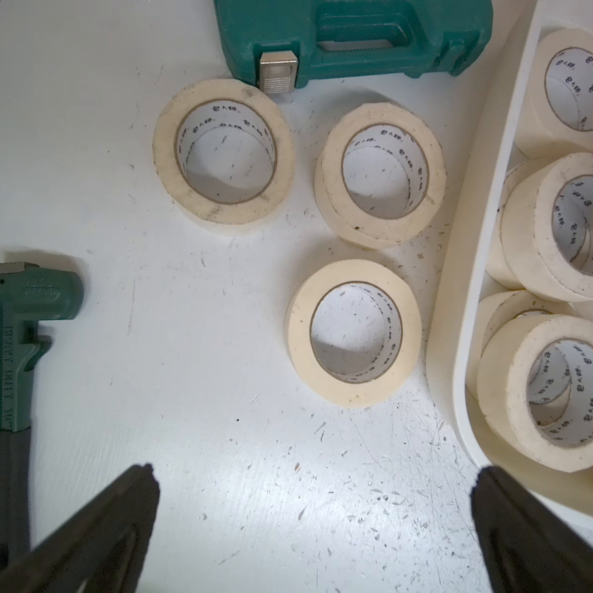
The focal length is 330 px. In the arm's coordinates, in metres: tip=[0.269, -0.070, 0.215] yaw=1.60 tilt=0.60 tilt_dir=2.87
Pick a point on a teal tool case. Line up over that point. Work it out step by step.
Teal tool case: pixel (349, 38)
Where the gripper would land: (269, 380)
Error right in the image ≈ 0.069 m
Error up in the image ≈ 0.300 m
Image right, in the arm's axes = (cos(yaw), sin(yaw)) = (cos(1.60), sin(1.60)) = (-0.029, 1.000)
Image up, in the arm's axes = (-sin(yaw), cos(yaw)) = (-1.000, -0.029)
Move = error right × image right + error up × image up = 0.069 × (-0.029, 1.000) + 0.300 × (-1.000, -0.029) = (-0.302, 0.060) m
Target = tip + move = (0.269, -0.070) + (-0.302, 0.060) = (-0.033, -0.010) m
Distance to move = √((-0.302)² + 0.060²) = 0.308 m
Lined up before the move (within 0.02 m)? 0.308 ≥ 0.02, so no
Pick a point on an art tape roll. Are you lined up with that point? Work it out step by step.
Art tape roll: pixel (355, 301)
Where the gripper would land: (269, 380)
Error right in the image ≈ 0.080 m
Error up in the image ≈ 0.068 m
Image right, in the arm's axes = (cos(yaw), sin(yaw)) = (cos(1.60), sin(1.60)) = (-0.029, 1.000)
Image up, in the arm's axes = (-sin(yaw), cos(yaw)) = (-1.000, -0.029)
Move = error right × image right + error up × image up = 0.080 × (-0.029, 1.000) + 0.068 × (-1.000, -0.029) = (-0.070, 0.078) m
Target = tip + move = (0.269, -0.070) + (-0.070, 0.078) = (0.199, 0.008) m
Distance to move = √((-0.070)² + 0.078²) = 0.105 m
Lined up (within 0.02 m)? 0.105 ≥ 0.02, so no
